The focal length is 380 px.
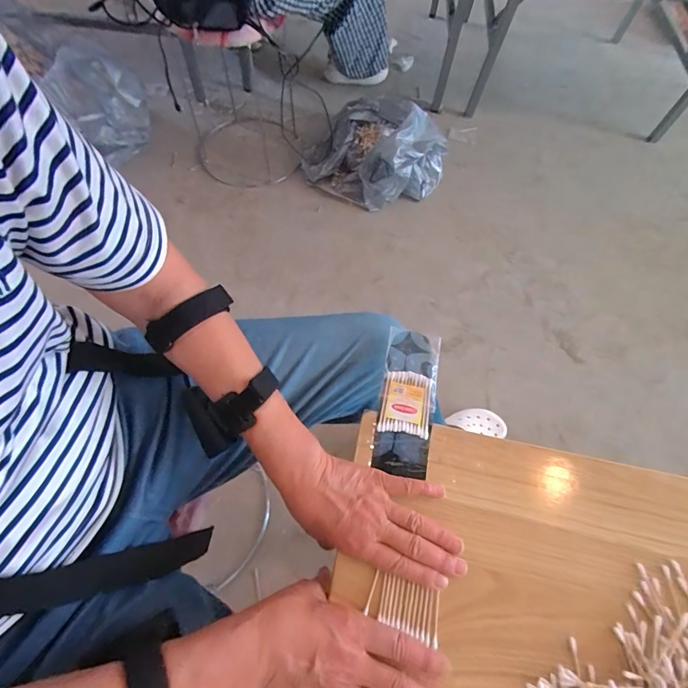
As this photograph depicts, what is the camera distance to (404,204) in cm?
127.0

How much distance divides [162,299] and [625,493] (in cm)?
50.4

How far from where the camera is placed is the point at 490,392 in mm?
1000

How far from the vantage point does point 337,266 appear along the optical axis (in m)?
1.143

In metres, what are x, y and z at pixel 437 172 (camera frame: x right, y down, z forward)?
(0.310, -0.570, 1.272)

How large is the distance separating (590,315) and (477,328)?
13.86 inches

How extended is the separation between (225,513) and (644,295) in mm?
1335

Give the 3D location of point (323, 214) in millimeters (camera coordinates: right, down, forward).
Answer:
(-65, -420, 1245)

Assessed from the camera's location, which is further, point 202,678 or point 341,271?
point 341,271

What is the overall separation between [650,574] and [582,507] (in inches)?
3.12

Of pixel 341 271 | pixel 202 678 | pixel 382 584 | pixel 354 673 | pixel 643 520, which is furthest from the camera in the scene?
pixel 341 271

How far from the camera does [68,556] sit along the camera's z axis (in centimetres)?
29.0

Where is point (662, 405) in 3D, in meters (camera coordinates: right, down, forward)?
(0.854, 0.165, 1.028)

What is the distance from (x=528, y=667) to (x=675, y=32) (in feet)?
7.978

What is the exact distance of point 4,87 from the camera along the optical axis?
0.178 m

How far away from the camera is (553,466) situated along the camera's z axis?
1.371 ft

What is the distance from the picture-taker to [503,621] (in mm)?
357

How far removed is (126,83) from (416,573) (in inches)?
62.44

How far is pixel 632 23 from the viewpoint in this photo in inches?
65.22

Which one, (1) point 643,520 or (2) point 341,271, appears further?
(2) point 341,271

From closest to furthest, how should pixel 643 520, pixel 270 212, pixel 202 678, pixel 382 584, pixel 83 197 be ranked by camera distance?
pixel 83 197, pixel 202 678, pixel 382 584, pixel 643 520, pixel 270 212

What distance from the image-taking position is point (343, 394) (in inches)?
19.01
